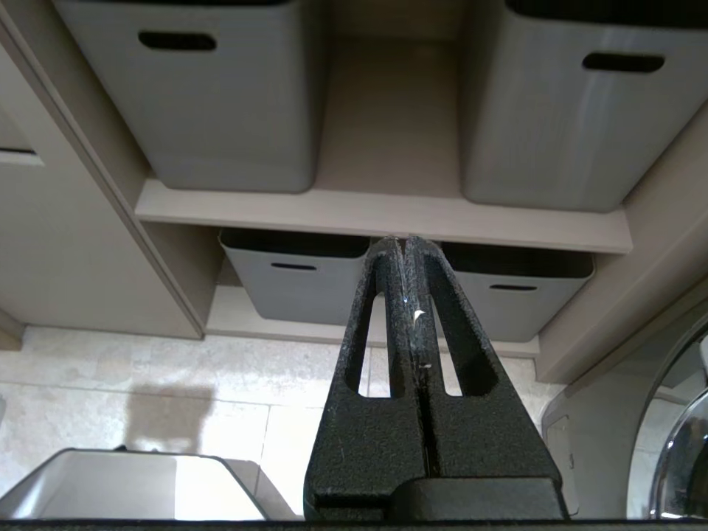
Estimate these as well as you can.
> Which one is more in the foreground, the surface at (617, 43) or the surface at (177, 189)? Reply in plain English.
The surface at (617, 43) is nearer.
> Which one is more in the foreground, the surface at (695, 348) or the surface at (72, 248)? Reply in plain English.
The surface at (695, 348) is nearer.
> Which one is more in the foreground, the surface at (577, 448) or the surface at (156, 88)? Reply in plain English.
The surface at (156, 88) is nearer.
> The surface at (639, 423) — depth? Reply in plain English.
Around 615 mm.
> How far would I have to move to get from the surface at (639, 423) to the surface at (72, 248) in a straight line? Reply in plain English.
Roughly 873 mm.
